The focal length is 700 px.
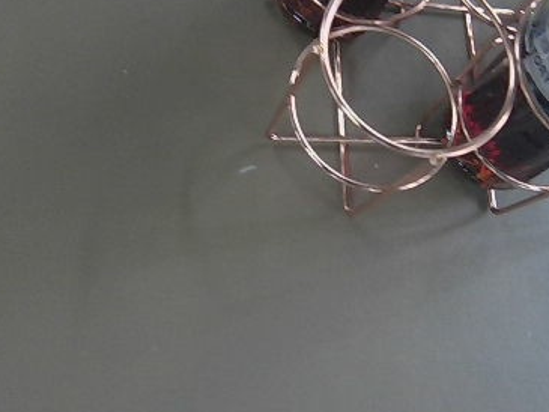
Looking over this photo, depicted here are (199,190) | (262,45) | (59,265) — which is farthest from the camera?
(262,45)

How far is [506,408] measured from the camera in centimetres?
37.2

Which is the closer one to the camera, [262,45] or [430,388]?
[430,388]

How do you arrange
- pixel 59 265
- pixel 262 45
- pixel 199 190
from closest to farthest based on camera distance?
pixel 59 265
pixel 199 190
pixel 262 45

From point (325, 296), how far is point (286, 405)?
0.187ft

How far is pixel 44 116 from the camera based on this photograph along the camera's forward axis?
1.177 ft

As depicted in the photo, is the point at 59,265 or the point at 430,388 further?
the point at 430,388

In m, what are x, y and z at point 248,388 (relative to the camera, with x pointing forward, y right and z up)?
(0.348, -0.012, -0.089)

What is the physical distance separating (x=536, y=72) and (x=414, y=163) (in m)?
0.110

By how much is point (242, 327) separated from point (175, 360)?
36mm

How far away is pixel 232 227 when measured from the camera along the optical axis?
365mm

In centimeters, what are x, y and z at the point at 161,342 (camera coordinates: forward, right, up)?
(34.5, -5.3, -6.5)

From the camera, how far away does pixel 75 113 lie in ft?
1.189

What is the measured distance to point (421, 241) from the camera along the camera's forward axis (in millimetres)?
384

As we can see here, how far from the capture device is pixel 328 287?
1.206ft

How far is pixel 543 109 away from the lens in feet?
0.986

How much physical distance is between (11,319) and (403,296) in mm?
193

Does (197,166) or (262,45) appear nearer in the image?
(197,166)

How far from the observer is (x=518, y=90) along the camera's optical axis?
30.4 cm

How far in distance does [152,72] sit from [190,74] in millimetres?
20

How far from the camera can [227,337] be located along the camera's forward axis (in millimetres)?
352

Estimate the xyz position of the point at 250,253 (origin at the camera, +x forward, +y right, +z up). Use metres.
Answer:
(0.363, -0.012, -0.024)

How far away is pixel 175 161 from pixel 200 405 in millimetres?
121
